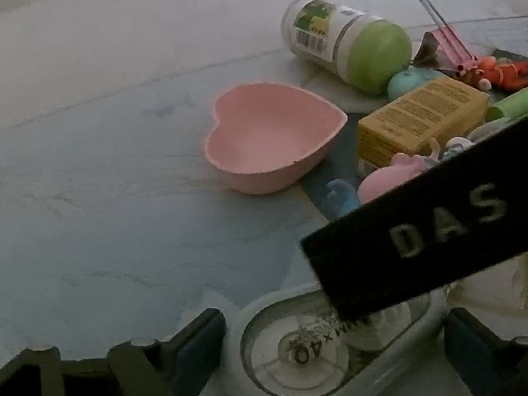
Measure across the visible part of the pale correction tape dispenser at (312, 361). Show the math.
Actual size ~ 5.6 cm
Endpoints: (221, 358), (410, 365)
Size in pixels = sqrt((410 - 221)**2 + (365 - 358)**2) = 189 px
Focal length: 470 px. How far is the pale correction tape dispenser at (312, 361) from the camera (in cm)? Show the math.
Distance = focal length * actual size / size in pixels = 470 * 5.6 / 189 = 13.9 cm
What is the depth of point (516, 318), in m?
0.170
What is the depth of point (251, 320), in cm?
13.6
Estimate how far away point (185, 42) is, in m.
0.337
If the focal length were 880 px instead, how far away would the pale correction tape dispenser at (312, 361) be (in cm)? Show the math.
Distance = focal length * actual size / size in pixels = 880 * 5.6 / 189 = 26.1 cm
